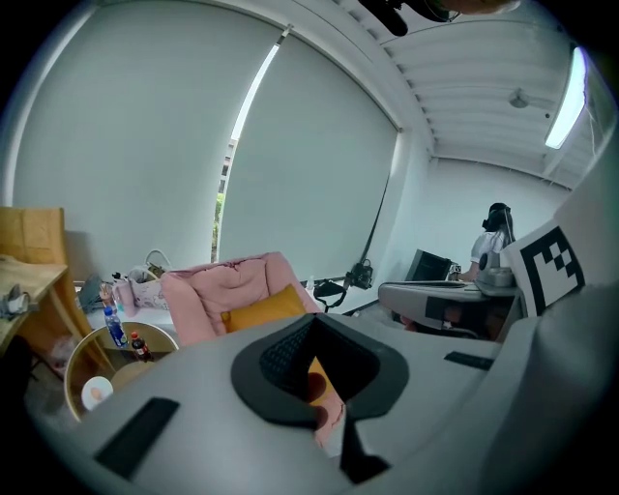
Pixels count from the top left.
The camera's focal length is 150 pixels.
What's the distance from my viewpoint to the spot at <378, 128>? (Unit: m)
1.299m

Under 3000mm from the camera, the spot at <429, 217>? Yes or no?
yes

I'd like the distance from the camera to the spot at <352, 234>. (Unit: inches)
63.5in

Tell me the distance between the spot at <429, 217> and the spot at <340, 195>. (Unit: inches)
76.9in

